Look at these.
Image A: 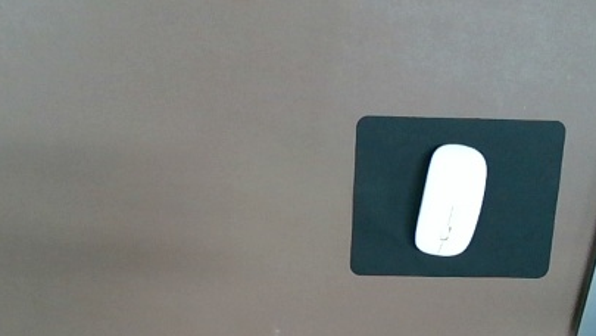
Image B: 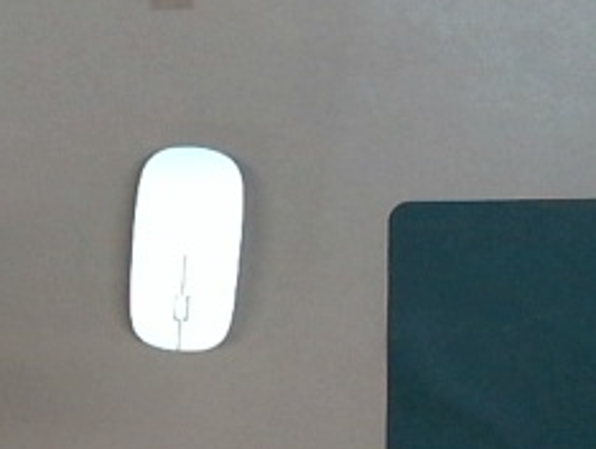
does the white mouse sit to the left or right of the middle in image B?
left
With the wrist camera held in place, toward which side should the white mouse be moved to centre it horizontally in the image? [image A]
left
